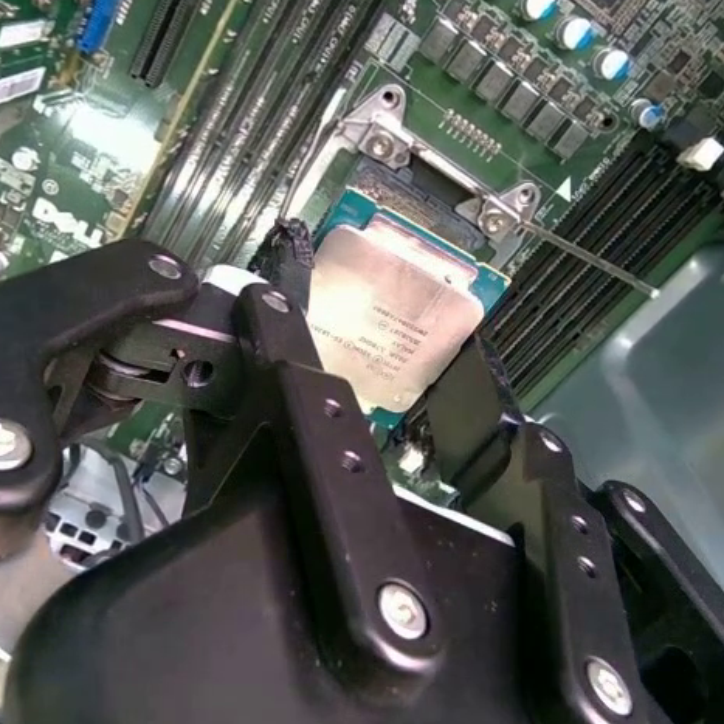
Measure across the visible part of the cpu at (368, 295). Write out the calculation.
Physical size ≈ 4.4 cm
Endpoints: (314, 257), (454, 357)
Apparent size = √((454 - 314)² + (357 - 257)²) = 172 px
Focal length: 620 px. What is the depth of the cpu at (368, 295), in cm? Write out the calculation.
Distance from the camera = focal length × physical size / apparent size = 620 × 4.4 / 172 = 15.9 cm
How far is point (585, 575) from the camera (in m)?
0.085
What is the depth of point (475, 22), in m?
0.180
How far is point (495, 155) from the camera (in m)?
0.202
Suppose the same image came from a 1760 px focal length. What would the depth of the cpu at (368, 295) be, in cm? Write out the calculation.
Distance from the camera = focal length × physical size / apparent size = 1760 × 4.4 / 172 = 45.0 cm
